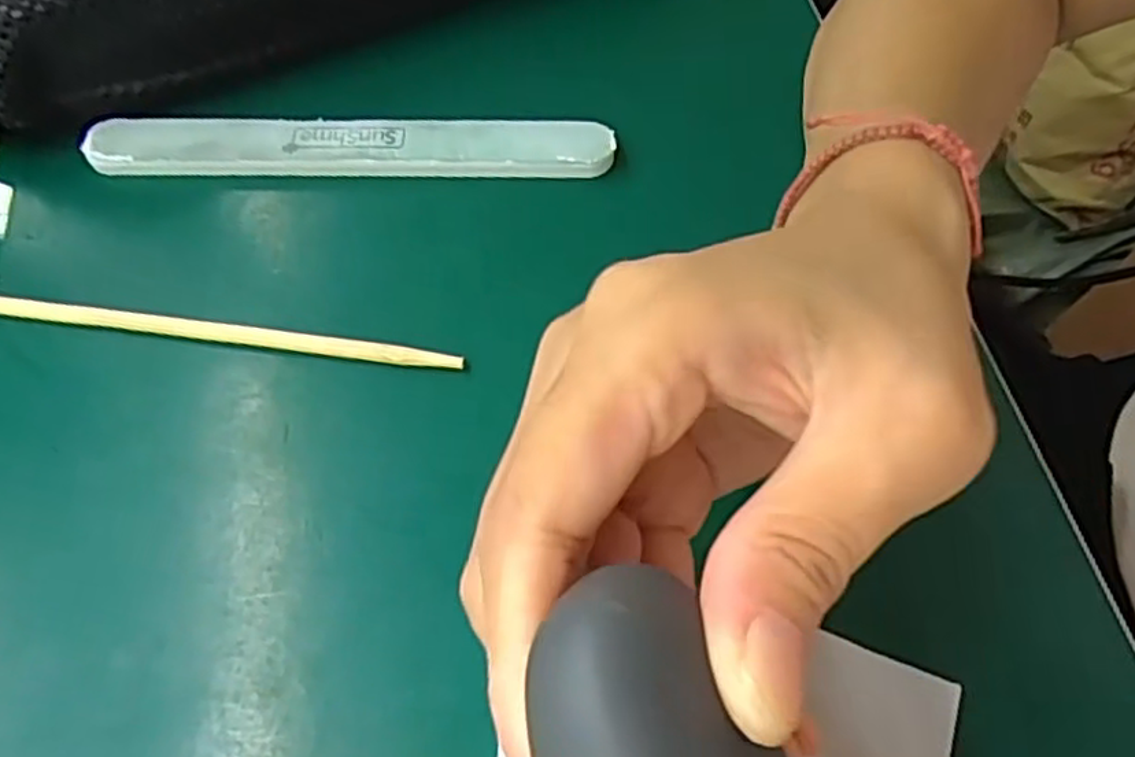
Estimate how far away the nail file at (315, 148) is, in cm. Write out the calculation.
Edge pixels: (80, 148), (618, 148)
Physical size ≈ 18.0 cm
Size in pixels = 618 - 80 = 538 px
Focal length ≈ 860 px
Depth = focal length · physical size / size in pixels = 860 · 18.0 / 538 = 28.8 cm
